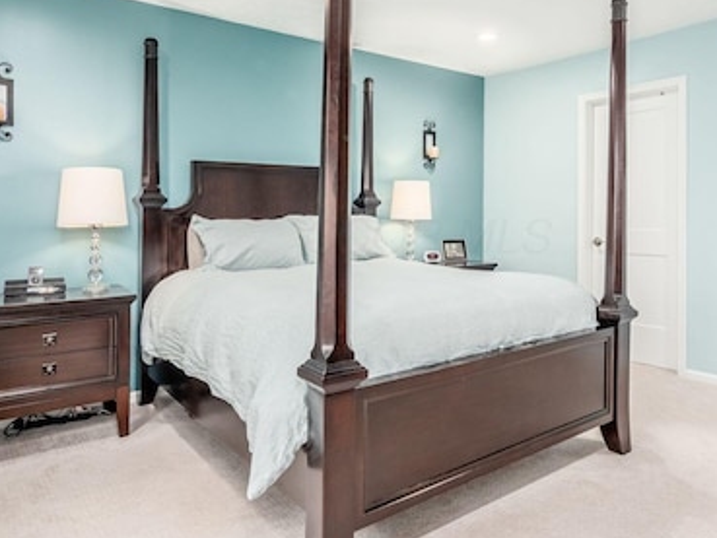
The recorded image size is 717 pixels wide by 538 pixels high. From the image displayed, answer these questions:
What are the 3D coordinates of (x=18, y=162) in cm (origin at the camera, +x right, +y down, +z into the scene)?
(-188, -61, 348)

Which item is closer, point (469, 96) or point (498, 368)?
point (498, 368)

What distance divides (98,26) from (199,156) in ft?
3.12

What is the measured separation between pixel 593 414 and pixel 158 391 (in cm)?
276

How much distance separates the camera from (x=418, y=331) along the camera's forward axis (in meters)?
2.09

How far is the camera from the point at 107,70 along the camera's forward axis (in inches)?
145

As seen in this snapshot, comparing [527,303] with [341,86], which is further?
[527,303]

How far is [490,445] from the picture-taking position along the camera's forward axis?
7.53ft

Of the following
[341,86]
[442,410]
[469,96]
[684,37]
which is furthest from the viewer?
[469,96]

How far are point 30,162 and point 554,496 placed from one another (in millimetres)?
3294

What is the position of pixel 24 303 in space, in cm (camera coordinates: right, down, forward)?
(-157, 16, 300)

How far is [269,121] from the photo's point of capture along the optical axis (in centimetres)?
424

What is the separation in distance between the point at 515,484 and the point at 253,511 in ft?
3.65

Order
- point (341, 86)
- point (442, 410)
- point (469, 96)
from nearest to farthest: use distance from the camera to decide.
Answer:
point (341, 86), point (442, 410), point (469, 96)

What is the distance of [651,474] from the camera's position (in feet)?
8.35

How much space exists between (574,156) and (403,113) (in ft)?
4.96

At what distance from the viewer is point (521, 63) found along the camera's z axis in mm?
4877

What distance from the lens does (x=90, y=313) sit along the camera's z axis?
3.16 metres

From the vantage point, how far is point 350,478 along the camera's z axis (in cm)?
186

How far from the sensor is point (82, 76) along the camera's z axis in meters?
3.60

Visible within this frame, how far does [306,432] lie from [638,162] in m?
3.66

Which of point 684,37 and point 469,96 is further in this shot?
point 469,96

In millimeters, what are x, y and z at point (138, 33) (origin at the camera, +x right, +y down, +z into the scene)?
(-1357, -1489, 3747)
